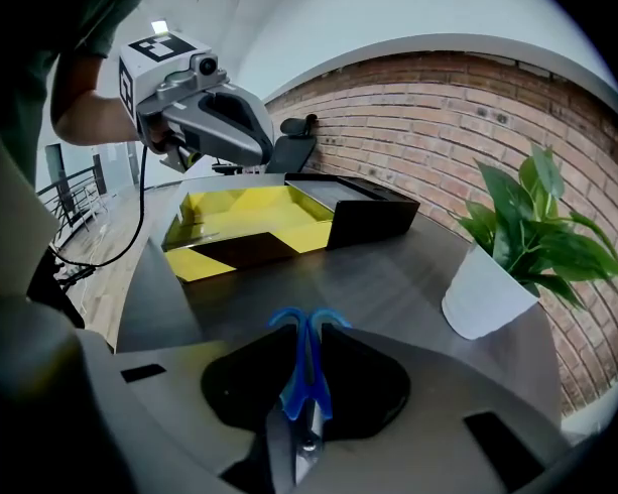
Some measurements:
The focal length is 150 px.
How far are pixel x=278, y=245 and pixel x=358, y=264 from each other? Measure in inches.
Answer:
Best guess: 4.5 in.
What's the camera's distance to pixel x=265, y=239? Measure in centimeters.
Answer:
I'd say 16.8 cm.
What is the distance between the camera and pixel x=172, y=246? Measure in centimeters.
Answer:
I'd estimate 13.6 cm.
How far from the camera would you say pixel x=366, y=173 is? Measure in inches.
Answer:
That's 26.5 in.
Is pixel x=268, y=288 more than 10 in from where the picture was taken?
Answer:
no
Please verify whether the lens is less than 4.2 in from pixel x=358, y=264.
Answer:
no
